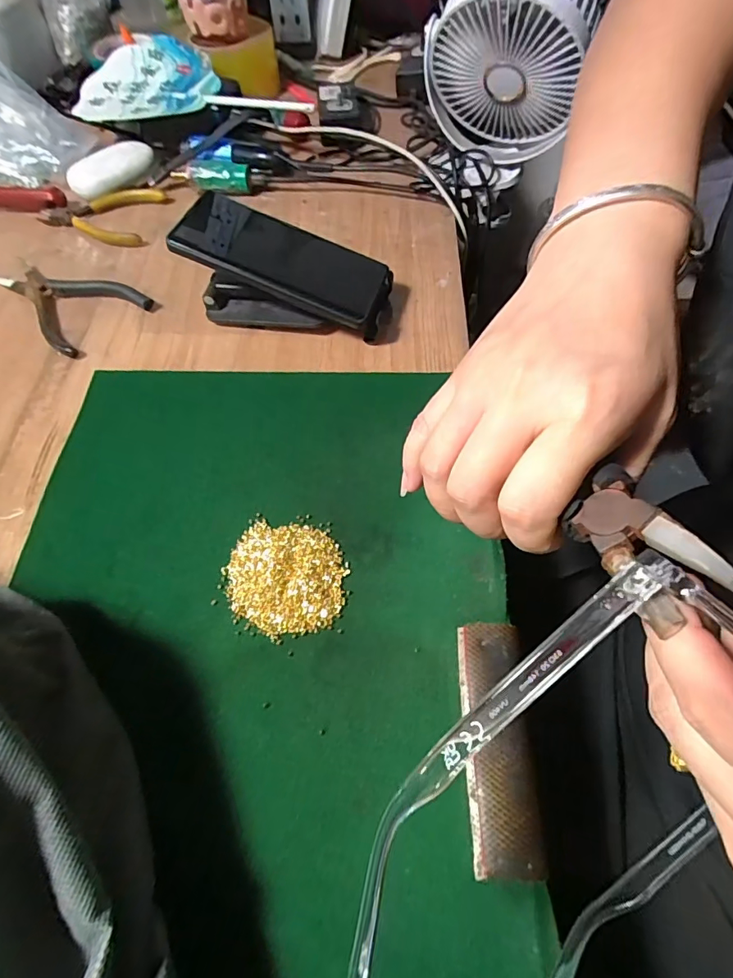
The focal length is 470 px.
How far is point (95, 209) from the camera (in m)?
0.48
